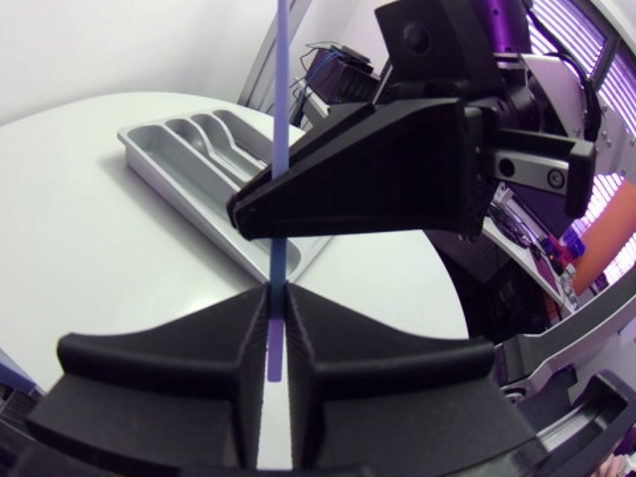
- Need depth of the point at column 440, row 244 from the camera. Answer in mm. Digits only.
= 2217
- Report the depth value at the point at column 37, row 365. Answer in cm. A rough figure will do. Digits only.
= 18
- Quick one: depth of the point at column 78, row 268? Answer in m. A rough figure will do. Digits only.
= 0.27
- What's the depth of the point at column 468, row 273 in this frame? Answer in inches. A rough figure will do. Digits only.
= 87
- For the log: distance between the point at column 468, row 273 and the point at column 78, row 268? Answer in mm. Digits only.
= 2463
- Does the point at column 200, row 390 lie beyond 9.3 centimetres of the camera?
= no
